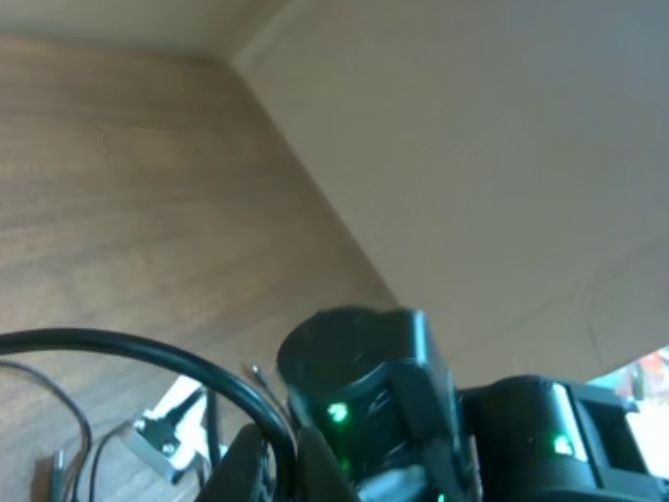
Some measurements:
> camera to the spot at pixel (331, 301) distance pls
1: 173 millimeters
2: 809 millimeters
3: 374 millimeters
2
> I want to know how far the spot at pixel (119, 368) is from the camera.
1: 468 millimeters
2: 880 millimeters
1
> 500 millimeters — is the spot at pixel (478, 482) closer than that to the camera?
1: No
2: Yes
2
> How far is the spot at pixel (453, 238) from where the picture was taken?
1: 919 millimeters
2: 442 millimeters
1
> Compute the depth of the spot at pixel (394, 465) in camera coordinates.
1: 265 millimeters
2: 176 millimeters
1
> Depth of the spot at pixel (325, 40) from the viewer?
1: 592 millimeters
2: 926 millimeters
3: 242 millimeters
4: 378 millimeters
2
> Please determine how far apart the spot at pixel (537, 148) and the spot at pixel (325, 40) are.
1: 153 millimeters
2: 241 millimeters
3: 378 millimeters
3
